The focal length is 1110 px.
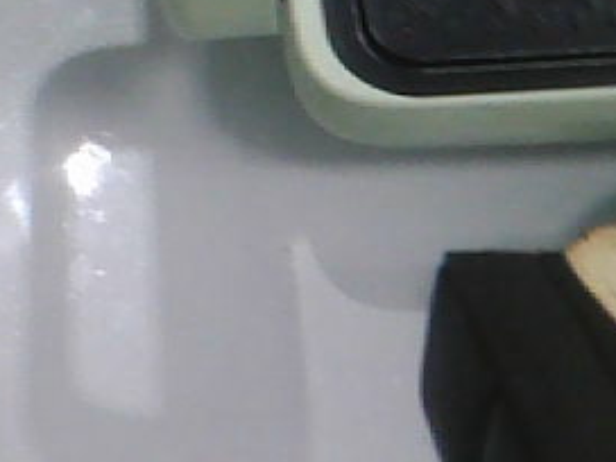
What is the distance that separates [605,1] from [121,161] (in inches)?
6.67

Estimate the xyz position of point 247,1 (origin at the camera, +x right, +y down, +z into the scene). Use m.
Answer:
(-0.015, -0.058, 0.281)

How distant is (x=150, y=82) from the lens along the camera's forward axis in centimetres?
40.3

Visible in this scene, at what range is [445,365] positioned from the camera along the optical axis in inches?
4.27

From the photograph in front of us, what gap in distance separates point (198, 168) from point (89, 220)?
0.042 m

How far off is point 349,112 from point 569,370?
0.251 metres

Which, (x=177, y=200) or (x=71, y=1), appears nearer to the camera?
(x=177, y=200)

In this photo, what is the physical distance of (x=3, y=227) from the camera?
1.213ft

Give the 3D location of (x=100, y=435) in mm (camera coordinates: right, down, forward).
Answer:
(-63, 61, 343)

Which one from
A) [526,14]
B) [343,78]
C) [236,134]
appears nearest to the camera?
[343,78]

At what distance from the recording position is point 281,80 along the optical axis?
40.7cm

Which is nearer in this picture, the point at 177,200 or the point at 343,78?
the point at 343,78

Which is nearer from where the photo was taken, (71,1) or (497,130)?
(497,130)

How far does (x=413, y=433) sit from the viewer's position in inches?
13.93

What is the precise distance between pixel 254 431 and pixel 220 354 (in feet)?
0.084

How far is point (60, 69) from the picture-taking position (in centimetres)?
40.2

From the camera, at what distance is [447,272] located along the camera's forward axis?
0.357 feet

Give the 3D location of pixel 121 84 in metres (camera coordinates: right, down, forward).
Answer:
(-0.068, -0.053, 0.401)

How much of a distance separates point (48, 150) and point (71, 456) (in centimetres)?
10.7

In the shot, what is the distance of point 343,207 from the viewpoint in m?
0.386

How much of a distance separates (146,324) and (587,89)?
0.154 metres

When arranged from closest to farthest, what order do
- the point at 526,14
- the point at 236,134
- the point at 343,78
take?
the point at 343,78 → the point at 526,14 → the point at 236,134

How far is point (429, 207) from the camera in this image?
0.389 m
